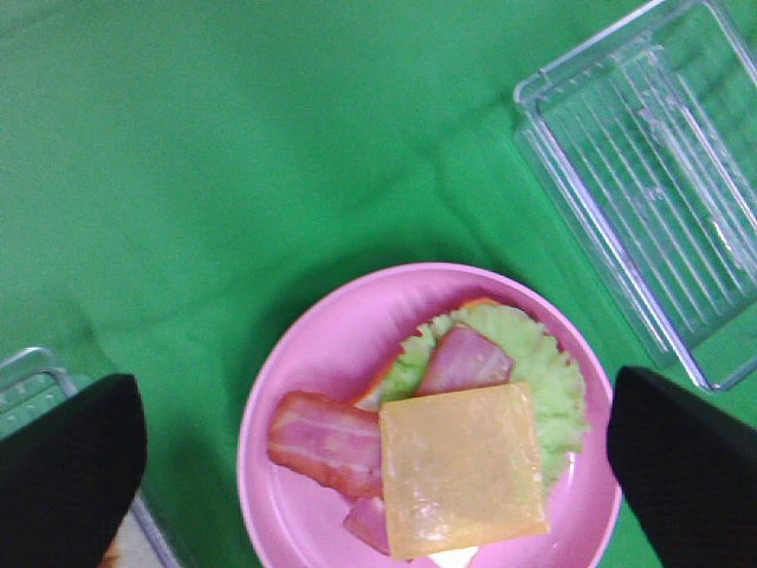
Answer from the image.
After rotating the frame by 180°, which direction from the cheese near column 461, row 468, right or left, would you look to find the bacon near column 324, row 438?
Answer:
Right
Pick the item nearer the photo's left edge: the bacon or the cheese?
Answer:
The bacon
